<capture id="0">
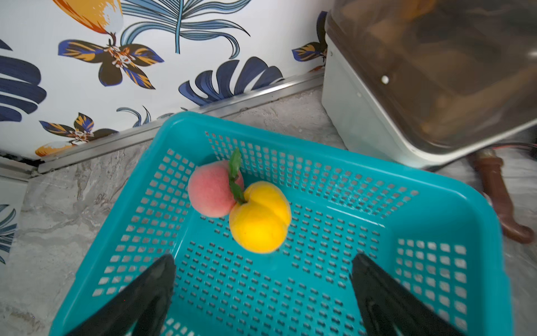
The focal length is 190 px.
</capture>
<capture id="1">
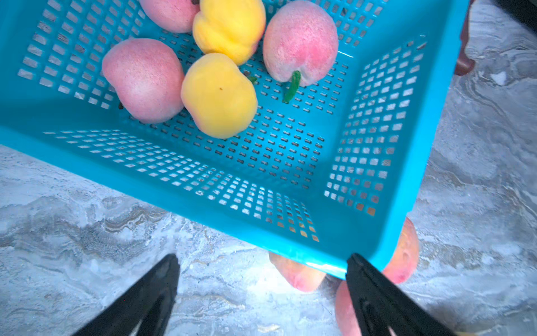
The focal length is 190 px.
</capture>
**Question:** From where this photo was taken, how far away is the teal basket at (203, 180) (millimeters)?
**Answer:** 185

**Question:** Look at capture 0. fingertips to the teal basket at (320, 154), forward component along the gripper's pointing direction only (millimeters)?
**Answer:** 117

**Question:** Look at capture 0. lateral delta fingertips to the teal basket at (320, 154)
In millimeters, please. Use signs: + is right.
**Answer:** 59

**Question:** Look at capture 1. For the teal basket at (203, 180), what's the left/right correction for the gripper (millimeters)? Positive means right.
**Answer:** -60

